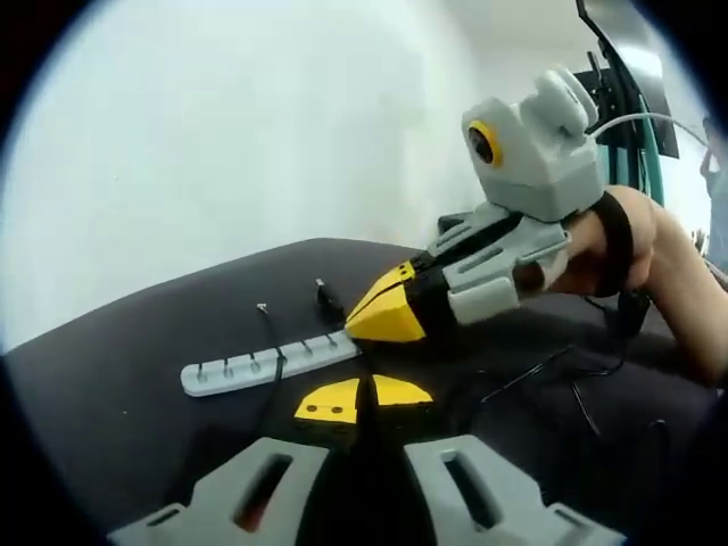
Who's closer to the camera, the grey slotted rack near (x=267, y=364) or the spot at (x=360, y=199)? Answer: the grey slotted rack near (x=267, y=364)
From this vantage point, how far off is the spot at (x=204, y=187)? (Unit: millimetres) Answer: ~282 millimetres
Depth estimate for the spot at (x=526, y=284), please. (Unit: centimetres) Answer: ~10.2 centimetres
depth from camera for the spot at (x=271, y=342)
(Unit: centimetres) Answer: ~15.8 centimetres
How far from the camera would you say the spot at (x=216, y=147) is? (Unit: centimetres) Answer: ~27.8 centimetres
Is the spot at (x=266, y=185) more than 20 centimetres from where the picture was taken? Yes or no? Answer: yes
